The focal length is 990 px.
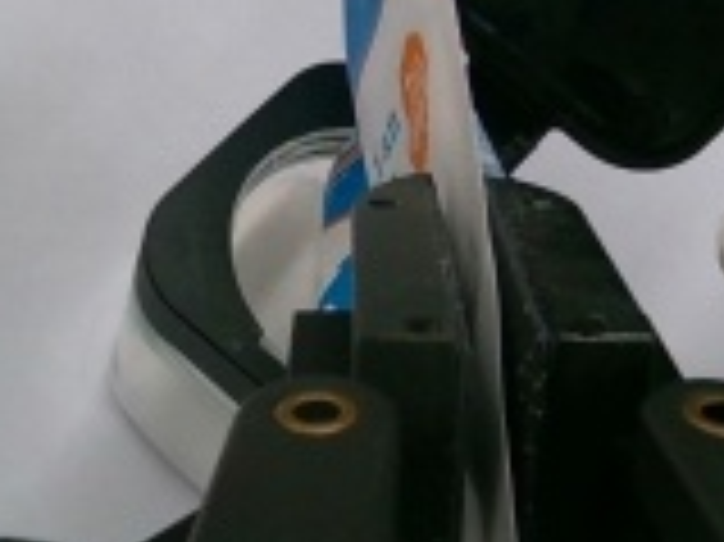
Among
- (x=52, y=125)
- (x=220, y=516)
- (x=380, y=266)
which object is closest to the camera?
(x=220, y=516)

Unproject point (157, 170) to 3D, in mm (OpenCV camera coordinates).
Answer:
(-58, -28, 278)

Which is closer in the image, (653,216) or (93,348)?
(93,348)

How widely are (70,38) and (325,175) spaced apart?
0.399 feet

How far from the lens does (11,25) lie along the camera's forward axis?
0.929ft

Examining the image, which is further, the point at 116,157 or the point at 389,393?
the point at 116,157

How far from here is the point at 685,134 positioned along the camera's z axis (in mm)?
197

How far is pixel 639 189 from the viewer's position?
32.9 cm

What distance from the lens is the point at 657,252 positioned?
32.1 centimetres

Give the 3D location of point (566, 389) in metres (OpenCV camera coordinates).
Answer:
(0.017, 0.010, 0.082)

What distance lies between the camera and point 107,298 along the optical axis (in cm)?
25.8

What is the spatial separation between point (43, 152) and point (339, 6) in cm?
11.0

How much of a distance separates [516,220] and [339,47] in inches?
8.85

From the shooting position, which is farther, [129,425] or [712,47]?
[129,425]

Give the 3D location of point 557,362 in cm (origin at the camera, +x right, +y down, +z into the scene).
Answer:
(1.6, 0.7, 8.1)

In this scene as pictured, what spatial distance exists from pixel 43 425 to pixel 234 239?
0.281 ft

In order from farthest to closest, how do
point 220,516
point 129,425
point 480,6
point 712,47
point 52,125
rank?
point 52,125 > point 129,425 > point 480,6 > point 712,47 > point 220,516

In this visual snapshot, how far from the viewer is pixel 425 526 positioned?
0.09 meters

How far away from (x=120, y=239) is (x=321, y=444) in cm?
20.5

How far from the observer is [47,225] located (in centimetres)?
26.1

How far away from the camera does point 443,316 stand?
0.277 feet

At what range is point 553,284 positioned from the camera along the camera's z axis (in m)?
0.09

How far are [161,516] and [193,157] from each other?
102mm
